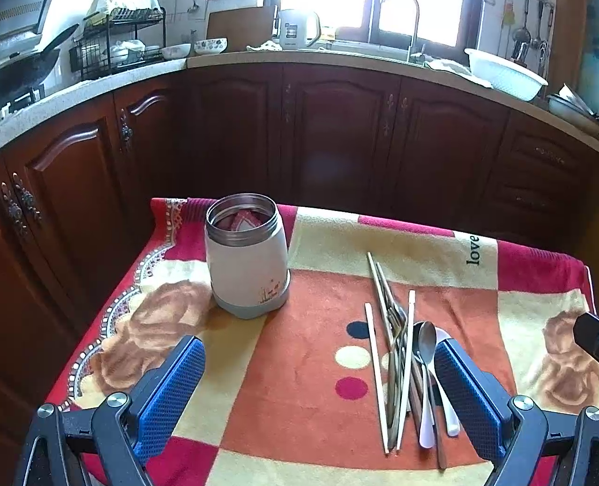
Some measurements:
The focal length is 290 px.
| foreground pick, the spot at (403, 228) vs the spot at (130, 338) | The spot at (130, 338) |
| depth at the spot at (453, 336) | 332 mm |
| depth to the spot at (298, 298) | 383 mm |
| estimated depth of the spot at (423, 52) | 1010 mm |
